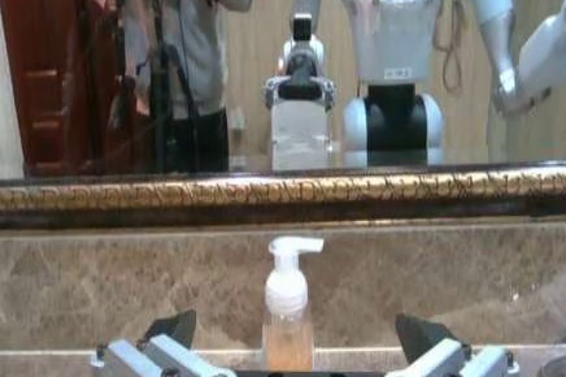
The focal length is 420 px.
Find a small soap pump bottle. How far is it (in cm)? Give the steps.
Position in the image: (288, 328)
Edge pixels: (265, 302), (308, 306)
Size in the image = sqrt((308 - 265)^2 + (306 - 302)^2) = 43 px
Real size ≈ 4.1 cm
Depth = focal length * real size / size in the image = 420 * 4.1 / 43 = 40.0 cm
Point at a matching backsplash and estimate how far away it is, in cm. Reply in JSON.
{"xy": [522, 282], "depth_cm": 48.5}
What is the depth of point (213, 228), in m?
0.50
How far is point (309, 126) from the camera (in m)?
0.79
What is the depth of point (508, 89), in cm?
100.5
